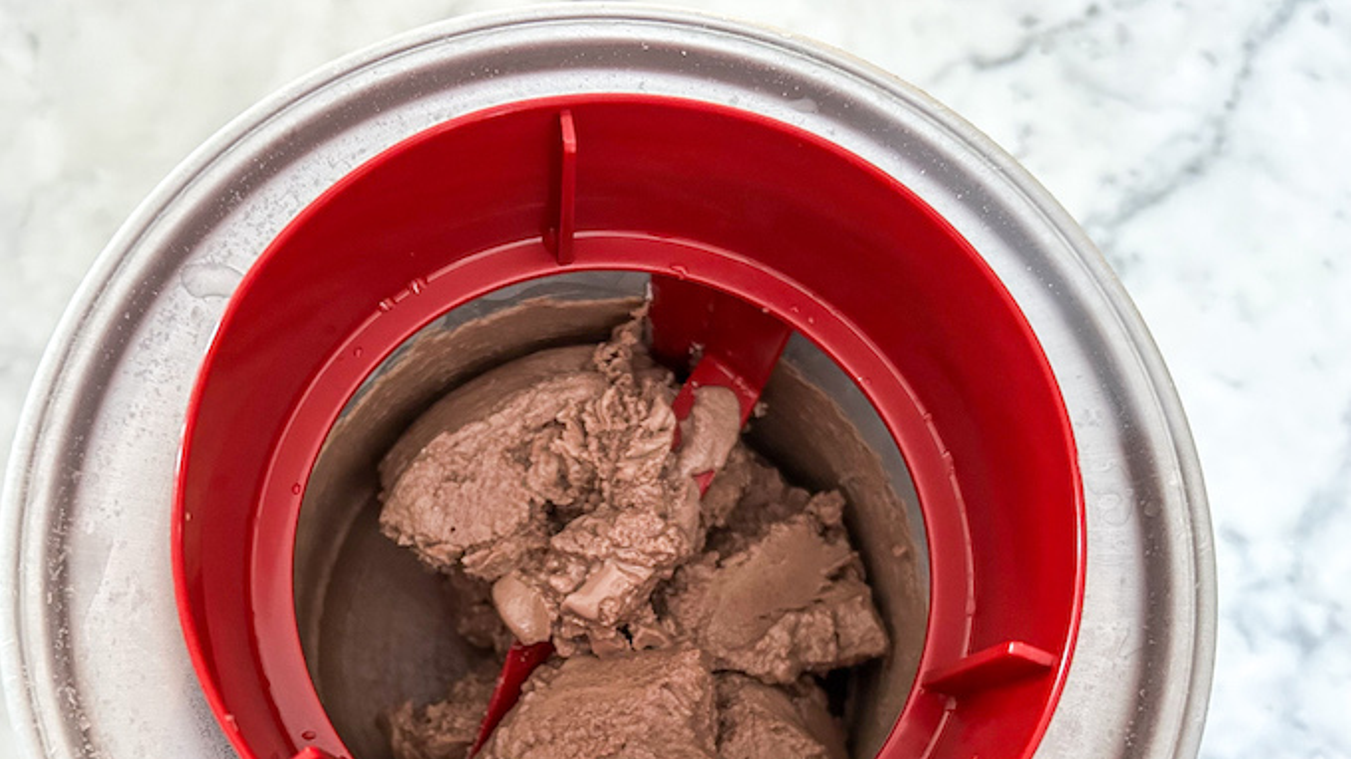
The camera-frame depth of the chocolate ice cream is 8 in.
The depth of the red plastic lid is 8 in.
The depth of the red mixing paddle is 8 in.
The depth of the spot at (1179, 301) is 10 in.
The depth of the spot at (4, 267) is 10 in.
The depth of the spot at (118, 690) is 7 in.
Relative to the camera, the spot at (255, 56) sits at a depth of 10 in.
